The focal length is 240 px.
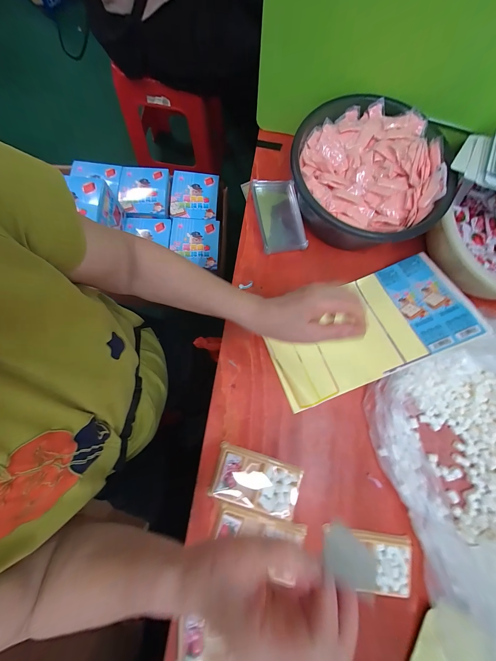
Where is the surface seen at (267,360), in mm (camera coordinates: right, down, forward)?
(35, 52, 413)

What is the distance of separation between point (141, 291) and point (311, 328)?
236 mm

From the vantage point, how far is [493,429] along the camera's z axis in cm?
39.2

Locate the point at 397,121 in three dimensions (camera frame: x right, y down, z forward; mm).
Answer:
(254, -354, 402)

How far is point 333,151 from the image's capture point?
41.2cm

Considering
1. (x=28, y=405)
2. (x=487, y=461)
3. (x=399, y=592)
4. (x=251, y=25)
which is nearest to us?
(x=28, y=405)

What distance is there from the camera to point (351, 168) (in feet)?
1.377

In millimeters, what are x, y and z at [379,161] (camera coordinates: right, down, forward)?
(232, -297, 416)

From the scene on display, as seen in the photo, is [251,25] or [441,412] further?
[251,25]

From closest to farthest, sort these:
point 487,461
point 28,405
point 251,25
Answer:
point 28,405 → point 487,461 → point 251,25

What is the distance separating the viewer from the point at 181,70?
0.708 meters

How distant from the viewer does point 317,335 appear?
0.277m

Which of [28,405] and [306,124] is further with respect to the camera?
[306,124]

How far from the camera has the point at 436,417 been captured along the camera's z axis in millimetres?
405

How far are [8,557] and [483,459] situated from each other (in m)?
0.630

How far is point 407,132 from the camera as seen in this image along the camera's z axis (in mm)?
407

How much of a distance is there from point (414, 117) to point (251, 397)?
54.8 cm

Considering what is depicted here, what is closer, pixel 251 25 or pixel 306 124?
pixel 306 124

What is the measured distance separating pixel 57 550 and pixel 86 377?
0.192 metres

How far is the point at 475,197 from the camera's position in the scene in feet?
1.421

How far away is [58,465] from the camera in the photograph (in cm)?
22.7

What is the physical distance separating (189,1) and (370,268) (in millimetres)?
768

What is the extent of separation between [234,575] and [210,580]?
0.062 ft
